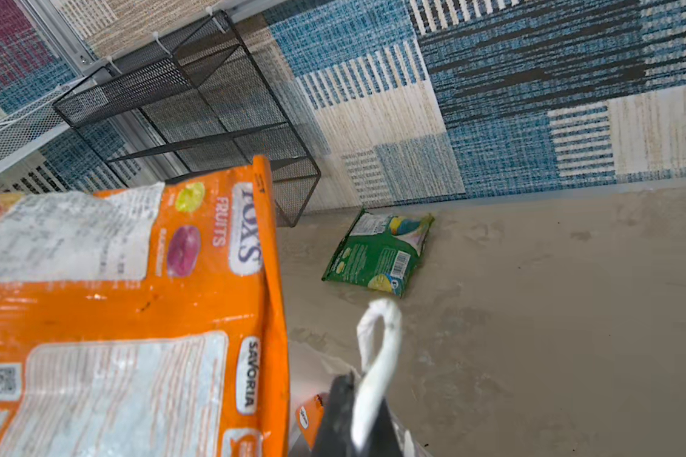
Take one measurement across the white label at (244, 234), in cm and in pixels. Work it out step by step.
True span ≈ 3.8 cm
Opposite edges: (244, 182), (244, 275)
Apparent span = 275 - 182 = 93 px
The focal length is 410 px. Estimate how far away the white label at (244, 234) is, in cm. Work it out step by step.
Distance from the camera = focal length × true span / apparent span = 410 × 3.8 / 93 = 16.8 cm
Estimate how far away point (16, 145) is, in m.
0.680
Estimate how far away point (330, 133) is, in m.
0.716
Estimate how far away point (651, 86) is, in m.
0.494
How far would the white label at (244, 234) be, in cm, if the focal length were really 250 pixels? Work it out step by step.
Distance from the camera = focal length × true span / apparent span = 250 × 3.8 / 93 = 10.2 cm
